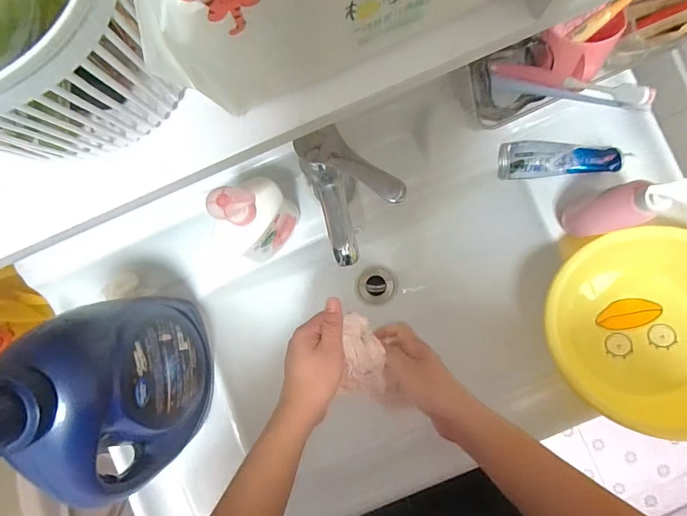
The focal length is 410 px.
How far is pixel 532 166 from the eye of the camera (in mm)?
539

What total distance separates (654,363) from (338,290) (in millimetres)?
440

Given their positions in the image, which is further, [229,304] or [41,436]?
[229,304]

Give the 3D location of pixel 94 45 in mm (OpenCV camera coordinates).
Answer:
(-83, -71, 136)

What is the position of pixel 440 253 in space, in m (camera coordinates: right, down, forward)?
(0.145, -0.006, 0.608)

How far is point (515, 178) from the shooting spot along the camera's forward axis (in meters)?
0.56

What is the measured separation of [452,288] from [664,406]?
285 millimetres

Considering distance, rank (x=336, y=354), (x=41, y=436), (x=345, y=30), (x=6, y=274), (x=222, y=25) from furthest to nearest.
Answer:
(x=6, y=274) → (x=336, y=354) → (x=41, y=436) → (x=345, y=30) → (x=222, y=25)

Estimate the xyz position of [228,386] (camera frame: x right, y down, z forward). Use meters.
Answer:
(-0.162, 0.180, 0.571)

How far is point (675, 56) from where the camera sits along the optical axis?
471mm

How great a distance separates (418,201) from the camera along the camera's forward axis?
583mm

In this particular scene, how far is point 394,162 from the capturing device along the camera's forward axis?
1.818ft

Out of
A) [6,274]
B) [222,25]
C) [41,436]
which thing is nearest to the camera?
[222,25]

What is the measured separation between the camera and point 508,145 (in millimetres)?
543

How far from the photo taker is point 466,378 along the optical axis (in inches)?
24.07

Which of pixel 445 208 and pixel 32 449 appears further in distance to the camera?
pixel 445 208

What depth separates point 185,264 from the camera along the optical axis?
0.55 m

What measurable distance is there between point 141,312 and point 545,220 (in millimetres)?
512

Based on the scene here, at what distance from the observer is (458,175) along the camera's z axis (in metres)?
0.56

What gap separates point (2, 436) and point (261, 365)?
0.35 metres

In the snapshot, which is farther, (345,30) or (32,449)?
(32,449)

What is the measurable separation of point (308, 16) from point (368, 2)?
2.5cm

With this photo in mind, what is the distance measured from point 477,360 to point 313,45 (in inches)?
21.26
